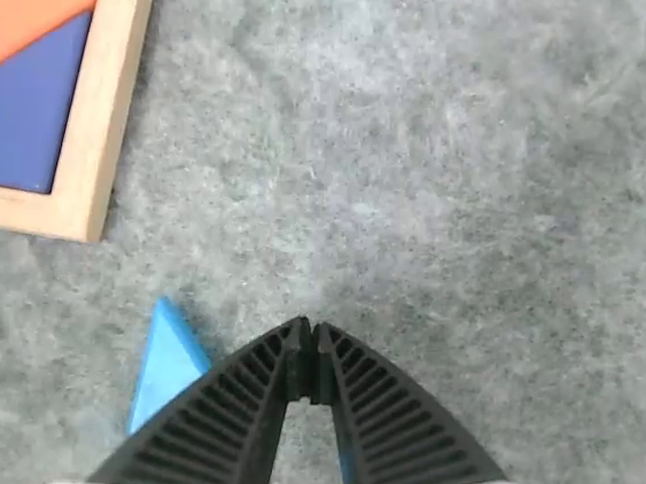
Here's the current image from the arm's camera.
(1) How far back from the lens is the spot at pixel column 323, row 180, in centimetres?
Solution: It's about 14.6 cm away.
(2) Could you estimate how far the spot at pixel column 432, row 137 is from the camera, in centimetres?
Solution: I'd estimate 14.6 cm.
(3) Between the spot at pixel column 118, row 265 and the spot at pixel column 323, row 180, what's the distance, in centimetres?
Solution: Straight line: 6.1 cm.
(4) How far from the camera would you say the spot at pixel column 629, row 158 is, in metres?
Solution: 0.144 m from the camera.
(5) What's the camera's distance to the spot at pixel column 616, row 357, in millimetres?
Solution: Estimated at 138 mm.
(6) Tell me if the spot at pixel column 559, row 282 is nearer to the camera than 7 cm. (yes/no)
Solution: no
